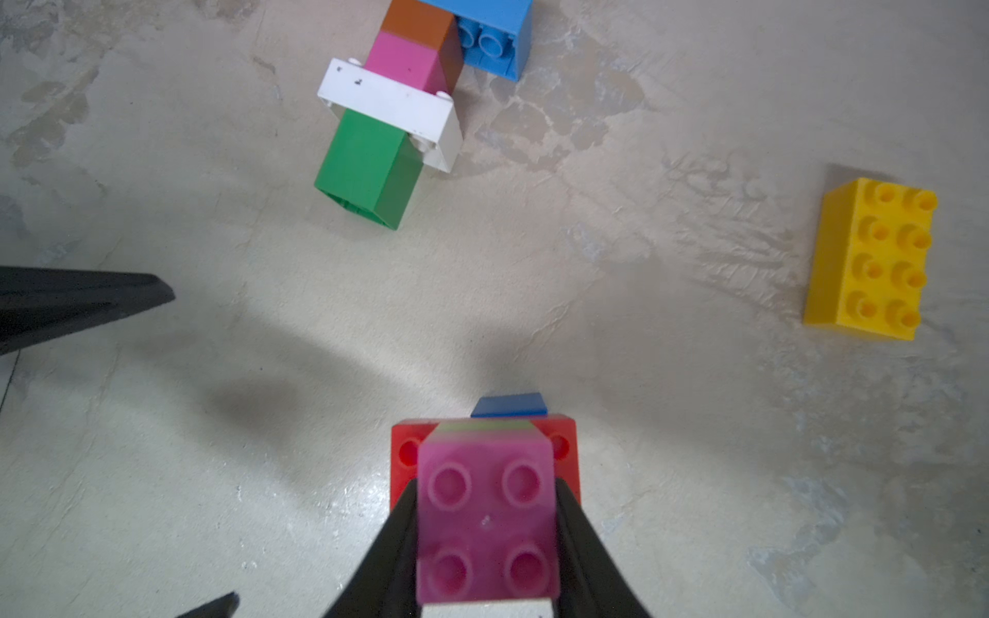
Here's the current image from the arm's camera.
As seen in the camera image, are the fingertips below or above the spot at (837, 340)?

Below

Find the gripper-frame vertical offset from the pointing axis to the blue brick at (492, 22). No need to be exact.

Up 0.13 m

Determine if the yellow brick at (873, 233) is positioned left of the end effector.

No

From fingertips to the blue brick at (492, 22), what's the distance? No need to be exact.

0.19 m

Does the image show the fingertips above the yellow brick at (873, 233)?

No

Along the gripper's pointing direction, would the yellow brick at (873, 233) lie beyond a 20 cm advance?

No

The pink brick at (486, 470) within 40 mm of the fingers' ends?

Yes

